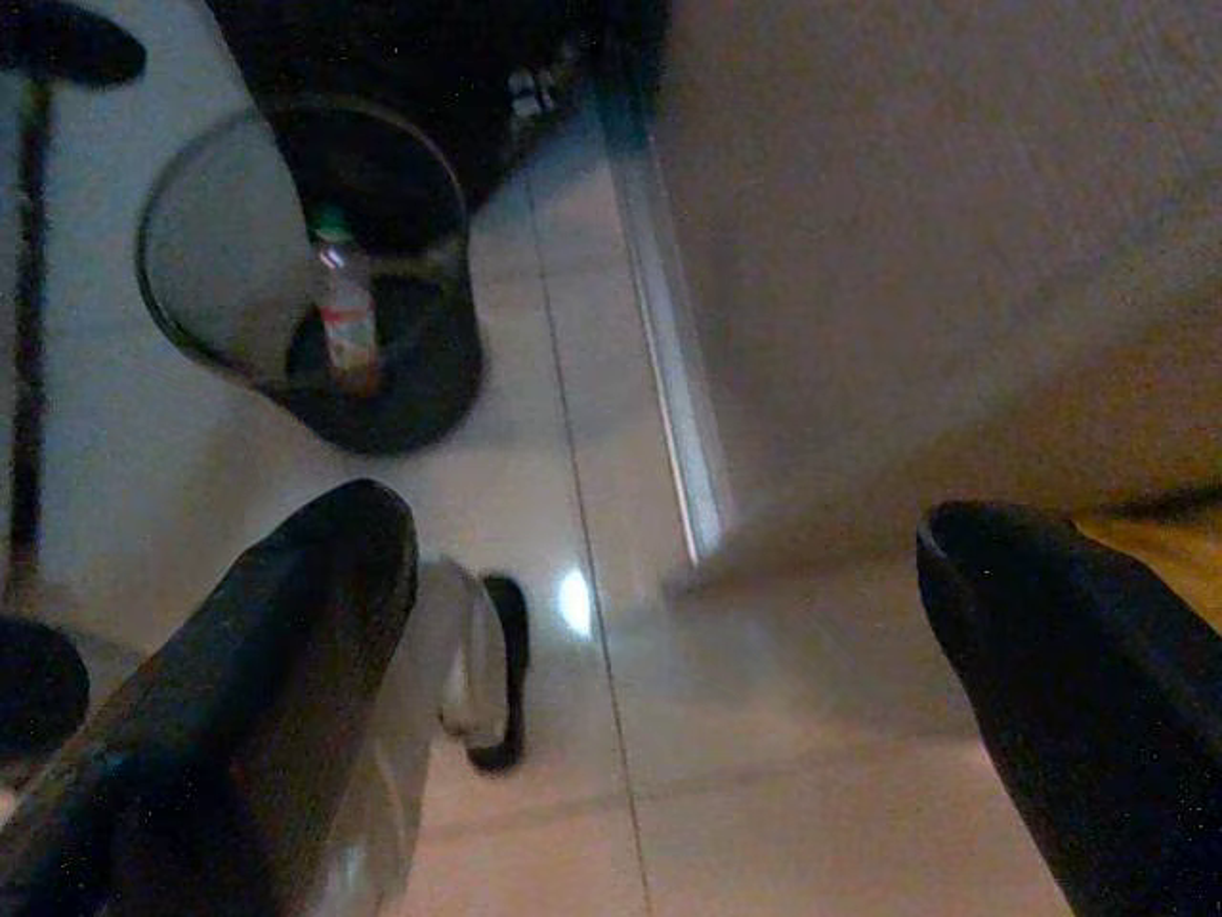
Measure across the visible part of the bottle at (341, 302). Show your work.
Actual size ≈ 4.8 cm
Opposite edges: (318, 305), (372, 299)
Size in pixels = sqrt((372 - 318)^2 + (305 - 299)^2) = 54 px
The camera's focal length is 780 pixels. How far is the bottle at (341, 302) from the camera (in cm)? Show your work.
Distance from the camera = focal length * actual size / size in pixels = 780 * 4.8 / 54 = 69.3 cm
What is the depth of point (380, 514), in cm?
9.4
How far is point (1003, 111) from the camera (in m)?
0.292
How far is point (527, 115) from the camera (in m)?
0.773
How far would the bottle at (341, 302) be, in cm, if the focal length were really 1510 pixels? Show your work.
Distance from the camera = focal length * actual size / size in pixels = 1510 * 4.8 / 54 = 134.2 cm
